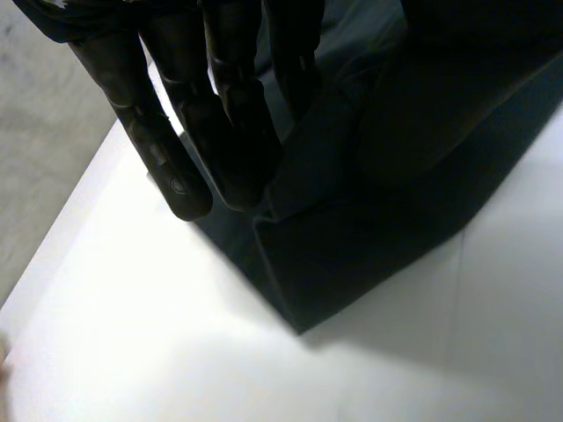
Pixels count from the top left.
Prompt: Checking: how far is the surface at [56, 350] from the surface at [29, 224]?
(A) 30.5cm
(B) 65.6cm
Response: A

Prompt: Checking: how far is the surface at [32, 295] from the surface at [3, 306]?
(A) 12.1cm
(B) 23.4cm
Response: A

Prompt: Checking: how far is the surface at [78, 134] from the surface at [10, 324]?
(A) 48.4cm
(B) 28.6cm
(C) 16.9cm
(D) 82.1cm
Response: B

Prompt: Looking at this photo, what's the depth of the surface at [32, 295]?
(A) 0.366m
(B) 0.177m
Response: A

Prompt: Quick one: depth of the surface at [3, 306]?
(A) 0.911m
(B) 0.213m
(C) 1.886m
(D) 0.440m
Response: D

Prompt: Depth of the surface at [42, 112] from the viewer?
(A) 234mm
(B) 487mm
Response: B

